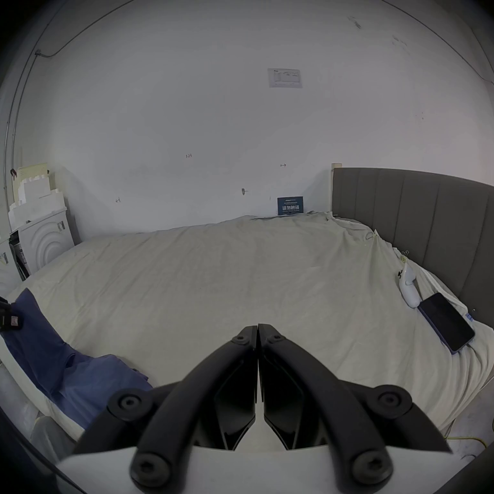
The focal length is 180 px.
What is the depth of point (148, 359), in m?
0.269
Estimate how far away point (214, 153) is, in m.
1.048
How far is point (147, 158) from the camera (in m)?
1.007
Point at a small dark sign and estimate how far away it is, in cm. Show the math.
Pixel: (287, 205)
Opposite edges: (277, 206), (302, 205)
Apparent size = sqrt((302 - 277)**2 + (206 - 205)**2) = 25 px
True size ~ 17.5 cm
Distance = focal length * true size / apparent size = 180 * 17.5 / 25 = 126.0 cm
